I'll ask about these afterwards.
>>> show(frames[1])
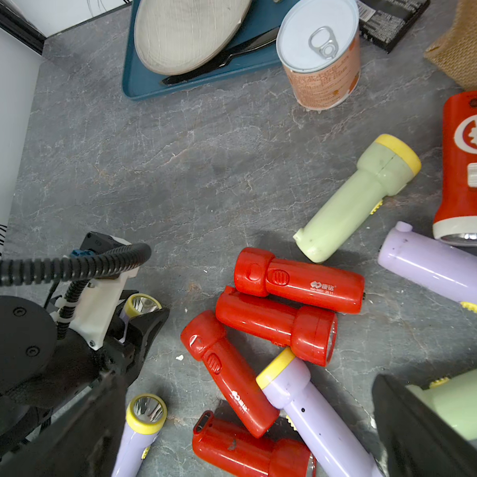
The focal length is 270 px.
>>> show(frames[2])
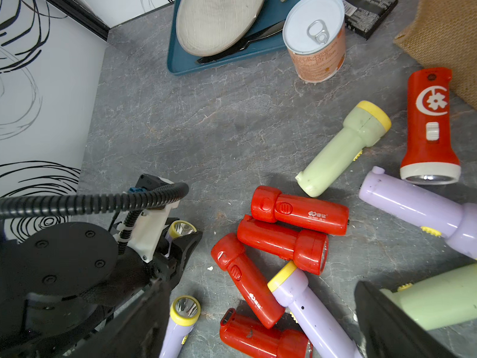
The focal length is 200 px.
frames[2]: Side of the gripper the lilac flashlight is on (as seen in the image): right
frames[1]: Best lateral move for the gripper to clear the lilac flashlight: left.
